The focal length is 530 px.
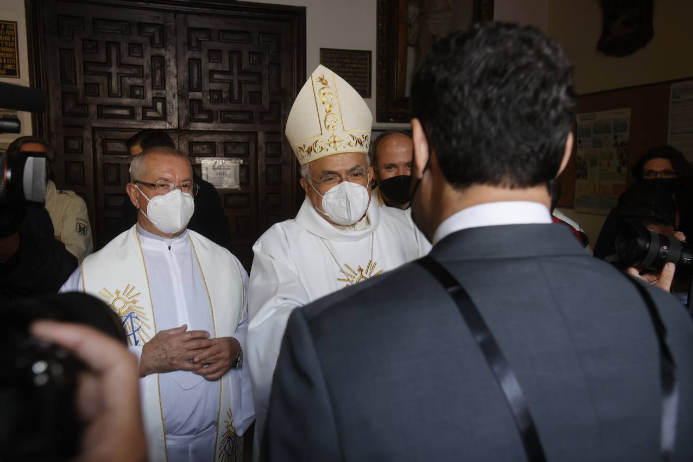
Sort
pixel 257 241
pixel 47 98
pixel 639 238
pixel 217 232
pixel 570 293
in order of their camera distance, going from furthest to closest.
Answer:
1. pixel 47 98
2. pixel 217 232
3. pixel 257 241
4. pixel 639 238
5. pixel 570 293

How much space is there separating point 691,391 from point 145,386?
174cm

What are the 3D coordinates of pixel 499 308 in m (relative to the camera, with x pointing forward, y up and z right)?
(0.74, -0.11, 0.22)

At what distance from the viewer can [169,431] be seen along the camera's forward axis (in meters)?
1.98

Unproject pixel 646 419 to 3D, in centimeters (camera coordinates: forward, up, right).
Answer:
(73, -26, 42)

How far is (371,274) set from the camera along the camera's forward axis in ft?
6.82

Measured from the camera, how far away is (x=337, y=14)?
178 inches

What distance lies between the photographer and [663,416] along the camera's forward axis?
2.43ft

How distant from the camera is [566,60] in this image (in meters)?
0.79

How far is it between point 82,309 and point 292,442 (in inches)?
16.9

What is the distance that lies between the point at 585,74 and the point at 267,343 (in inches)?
157

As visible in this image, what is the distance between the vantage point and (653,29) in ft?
12.5

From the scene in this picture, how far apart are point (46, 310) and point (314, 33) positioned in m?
4.42

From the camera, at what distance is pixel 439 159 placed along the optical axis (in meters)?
0.81

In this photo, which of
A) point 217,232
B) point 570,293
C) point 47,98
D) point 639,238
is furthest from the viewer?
point 47,98

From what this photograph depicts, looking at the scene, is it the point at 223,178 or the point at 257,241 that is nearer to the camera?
the point at 257,241

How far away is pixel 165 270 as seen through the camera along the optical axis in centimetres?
215

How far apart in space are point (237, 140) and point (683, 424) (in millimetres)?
4133

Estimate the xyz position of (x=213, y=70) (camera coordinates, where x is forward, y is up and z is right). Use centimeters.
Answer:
(438, 133, -111)

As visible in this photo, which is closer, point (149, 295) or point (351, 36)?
point (149, 295)

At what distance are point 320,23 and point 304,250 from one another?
10.1 ft

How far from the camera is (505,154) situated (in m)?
0.77

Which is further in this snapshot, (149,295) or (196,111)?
(196,111)
